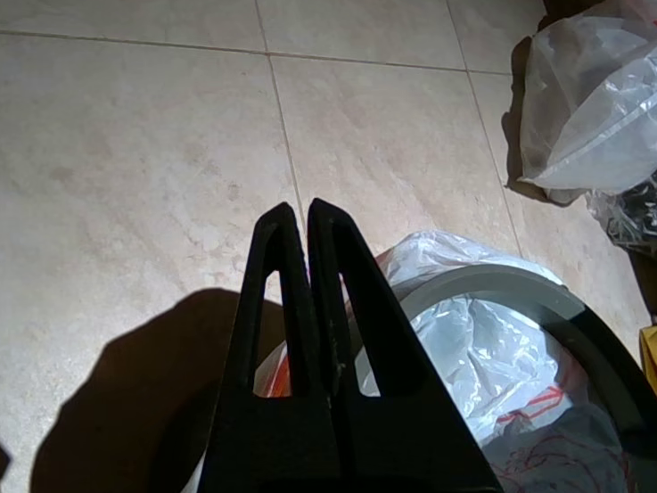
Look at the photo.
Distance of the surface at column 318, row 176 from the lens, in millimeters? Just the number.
623
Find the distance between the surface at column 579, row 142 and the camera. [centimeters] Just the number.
68.9
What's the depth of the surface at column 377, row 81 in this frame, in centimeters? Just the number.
71.0
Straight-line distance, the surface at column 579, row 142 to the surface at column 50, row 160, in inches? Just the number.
22.2
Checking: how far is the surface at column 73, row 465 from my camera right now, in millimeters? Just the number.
423
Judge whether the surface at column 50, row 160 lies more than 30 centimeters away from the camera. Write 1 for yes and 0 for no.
1
